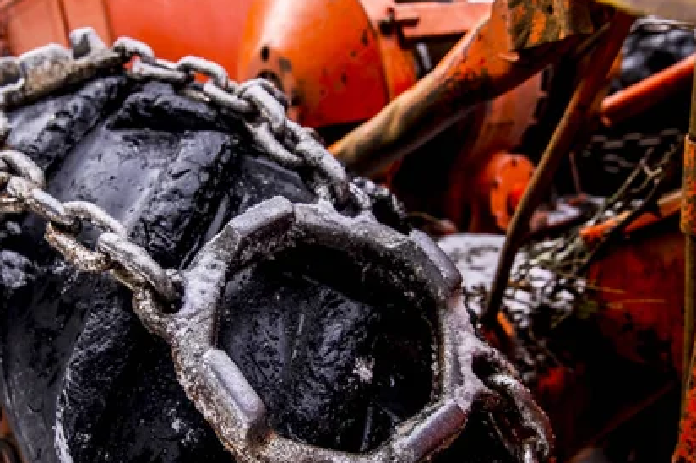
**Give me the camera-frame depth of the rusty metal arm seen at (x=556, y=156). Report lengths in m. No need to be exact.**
1.2 m

